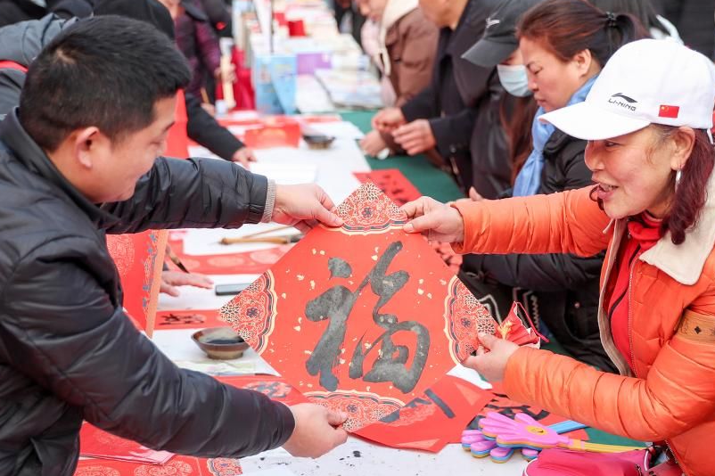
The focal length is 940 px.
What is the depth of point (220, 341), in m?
2.201
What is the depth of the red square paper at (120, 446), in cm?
179.1
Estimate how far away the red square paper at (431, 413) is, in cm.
193.4
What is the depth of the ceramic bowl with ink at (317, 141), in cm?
407.8
